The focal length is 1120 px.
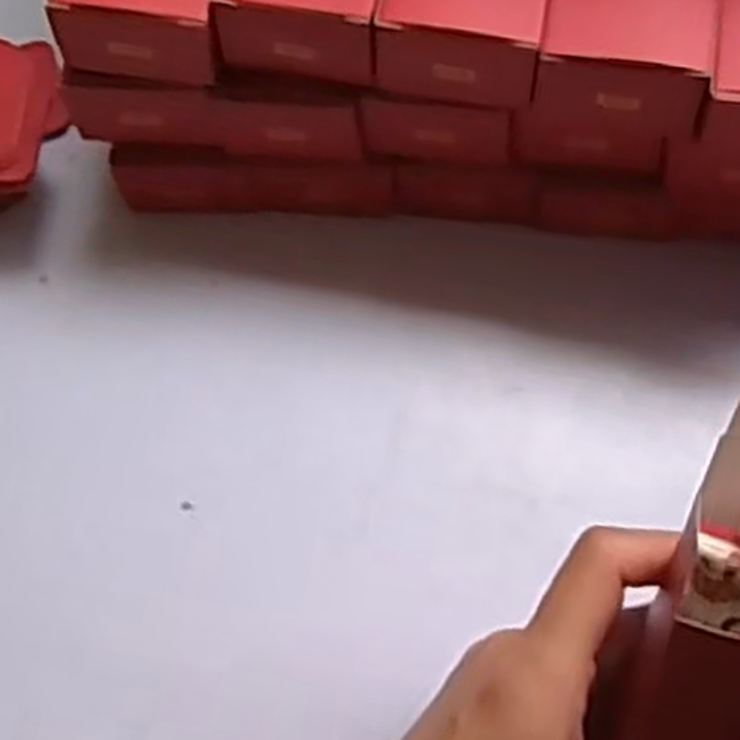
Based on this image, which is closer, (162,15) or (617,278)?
(162,15)

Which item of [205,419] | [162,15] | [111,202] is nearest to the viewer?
[162,15]

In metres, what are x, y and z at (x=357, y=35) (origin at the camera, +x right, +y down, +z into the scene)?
(-0.004, -0.105, 0.347)

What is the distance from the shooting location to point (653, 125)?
1.144 feet

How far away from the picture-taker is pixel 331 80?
369 mm

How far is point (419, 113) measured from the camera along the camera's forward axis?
0.376 m

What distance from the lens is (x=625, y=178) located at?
386 mm

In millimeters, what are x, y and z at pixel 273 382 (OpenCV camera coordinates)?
(-34, 4, 397)

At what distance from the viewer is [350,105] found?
376mm

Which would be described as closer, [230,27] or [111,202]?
[230,27]

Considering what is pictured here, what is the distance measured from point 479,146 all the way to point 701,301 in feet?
0.334

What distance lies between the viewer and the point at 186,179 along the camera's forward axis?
1.358 feet

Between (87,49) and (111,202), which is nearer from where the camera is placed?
(87,49)

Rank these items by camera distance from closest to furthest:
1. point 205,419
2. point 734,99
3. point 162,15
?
point 734,99, point 162,15, point 205,419

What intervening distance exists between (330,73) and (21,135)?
0.391ft

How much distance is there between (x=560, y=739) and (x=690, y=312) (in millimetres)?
190

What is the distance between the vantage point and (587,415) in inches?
15.02

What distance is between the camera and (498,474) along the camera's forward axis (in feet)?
1.229

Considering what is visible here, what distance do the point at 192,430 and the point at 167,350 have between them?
0.033 m

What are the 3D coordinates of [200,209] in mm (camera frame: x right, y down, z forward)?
(-65, -61, 427)

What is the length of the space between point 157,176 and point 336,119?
77mm

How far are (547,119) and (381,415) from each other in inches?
4.54

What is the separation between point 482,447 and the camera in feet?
1.246
